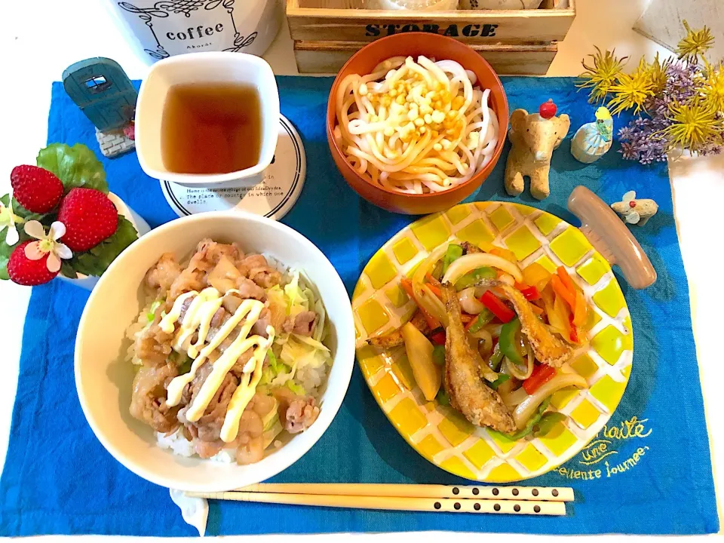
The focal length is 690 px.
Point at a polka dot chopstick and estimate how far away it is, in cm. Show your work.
Location: (409, 498)
Edges: (186, 492), (572, 498)
Size in the image = sqrt((572 - 186)^2 + (498 - 492)^2) = 386 px
Actual size: about 22.6 cm
Distance = focal length * actual size / size in the image = 690 * 22.6 / 386 = 40.4 cm
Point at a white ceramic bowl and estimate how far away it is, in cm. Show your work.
Location: (118, 375)
Edges: (98, 438), (311, 243)
Size in the image = sqrt((311 - 98)^2 + (438 - 243)^2) = 289 px
Actual size: about 14.9 cm
Distance = focal length * actual size / size in the image = 690 * 14.9 / 289 = 35.6 cm
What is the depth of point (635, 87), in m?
0.453
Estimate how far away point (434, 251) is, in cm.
42.6
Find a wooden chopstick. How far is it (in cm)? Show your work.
Location: (394, 503)
Edges: (188, 494), (562, 509)
Size in the image = sqrt((562 - 188)^2 + (509 - 494)^2) = 374 px
Actual size: about 21.8 cm
Distance = focal length * actual size / size in the image = 690 * 21.8 / 374 = 40.2 cm
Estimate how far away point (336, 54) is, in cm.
45.8
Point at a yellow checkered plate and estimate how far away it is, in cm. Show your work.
Location: (443, 419)
Edges: (415, 222), (569, 458)
Size in the image = sqrt((569 - 415)^2 + (458 - 222)^2) = 282 px
Actual size: about 16.8 cm
Distance = focal length * actual size / size in the image = 690 * 16.8 / 282 = 41.1 cm
